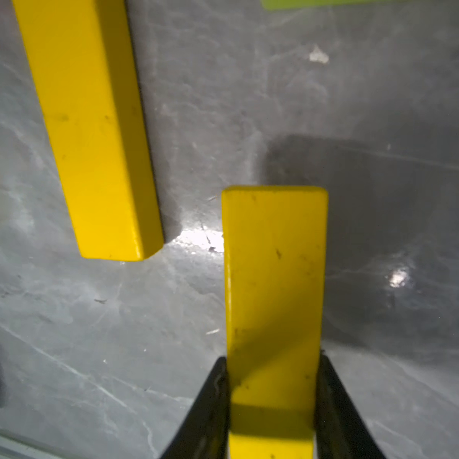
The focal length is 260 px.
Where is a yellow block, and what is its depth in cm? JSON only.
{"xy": [76, 35], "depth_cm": 7.7}
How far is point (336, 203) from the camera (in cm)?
9.1
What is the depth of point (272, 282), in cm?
7.4
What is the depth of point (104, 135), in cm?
8.5
